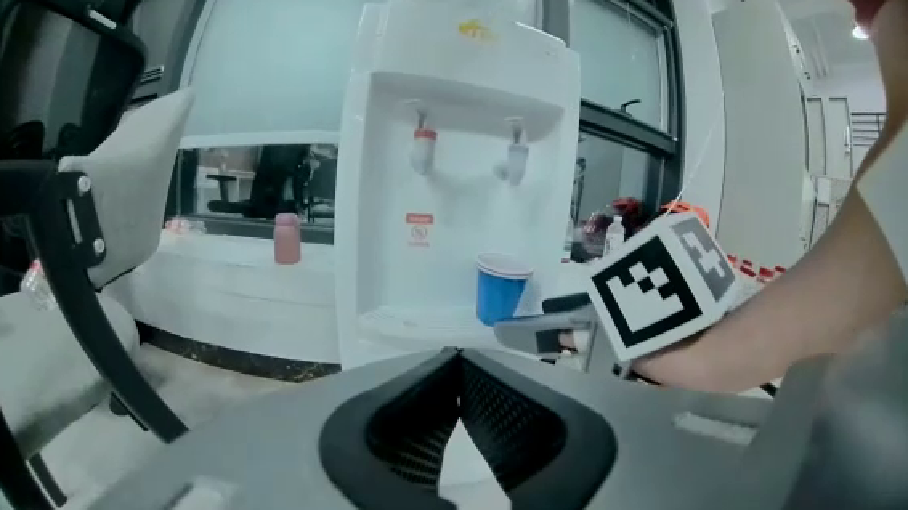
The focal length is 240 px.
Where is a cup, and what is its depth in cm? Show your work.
Position in the image: (504, 276)
Edges: (478, 290), (523, 290)
Apparent span = 523 - 478 = 45 px
Actual span ≈ 5.4 cm
Distance from the camera = focal length × actual span / apparent span = 240 × 5.4 / 45 = 28.8 cm
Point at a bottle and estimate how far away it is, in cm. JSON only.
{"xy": [615, 236], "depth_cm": 80.4}
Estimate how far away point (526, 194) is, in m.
0.327
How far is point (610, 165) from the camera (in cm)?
138.1
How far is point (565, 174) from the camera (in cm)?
30.8
